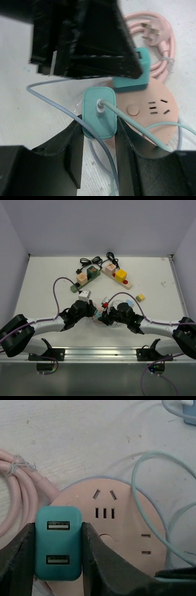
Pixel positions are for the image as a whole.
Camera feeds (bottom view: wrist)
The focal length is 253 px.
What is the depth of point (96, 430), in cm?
24.3
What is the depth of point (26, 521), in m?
0.196
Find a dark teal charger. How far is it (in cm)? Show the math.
Pixel: (58, 552)
Edges: (57, 580), (58, 506)
Apparent size = √((58 − 57)² + (580 − 506)²) = 74 px
Real size ≈ 3.9 cm
Distance = focal length × real size ÷ apparent size = 253 × 3.9 ÷ 74 = 13.3 cm
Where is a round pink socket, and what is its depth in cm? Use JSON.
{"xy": [121, 523], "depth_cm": 19.3}
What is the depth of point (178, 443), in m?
0.276
